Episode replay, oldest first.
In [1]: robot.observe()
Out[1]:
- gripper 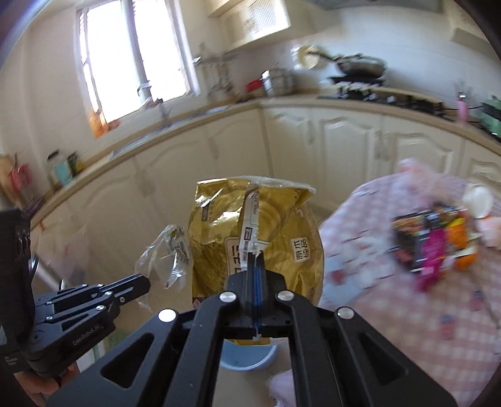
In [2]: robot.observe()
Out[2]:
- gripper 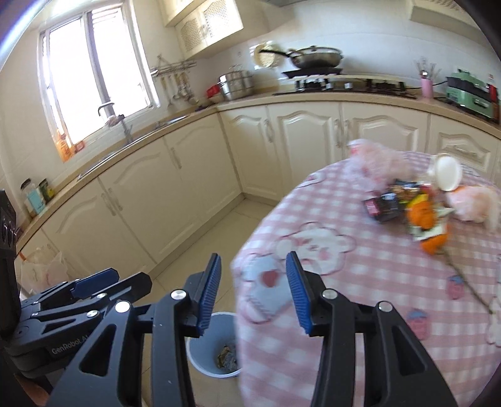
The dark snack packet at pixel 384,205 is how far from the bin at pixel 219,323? 26.2in
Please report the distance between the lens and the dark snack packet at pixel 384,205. 8.0in
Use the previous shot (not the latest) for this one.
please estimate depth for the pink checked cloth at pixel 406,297 5.3in
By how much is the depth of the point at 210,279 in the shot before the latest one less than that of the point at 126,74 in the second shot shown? 39.3in
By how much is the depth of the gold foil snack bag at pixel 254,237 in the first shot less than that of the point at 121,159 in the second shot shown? 26.7in
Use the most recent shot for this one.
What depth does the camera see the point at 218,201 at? 55.6in
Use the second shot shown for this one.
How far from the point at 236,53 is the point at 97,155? 57.8in
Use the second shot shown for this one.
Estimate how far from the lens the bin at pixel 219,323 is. 24.6in
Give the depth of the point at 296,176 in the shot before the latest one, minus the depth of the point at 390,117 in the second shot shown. 28.7in
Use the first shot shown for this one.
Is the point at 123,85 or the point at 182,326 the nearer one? The point at 182,326
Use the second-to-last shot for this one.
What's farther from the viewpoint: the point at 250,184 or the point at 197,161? The point at 197,161
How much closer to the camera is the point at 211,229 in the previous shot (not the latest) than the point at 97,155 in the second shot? 37.0in
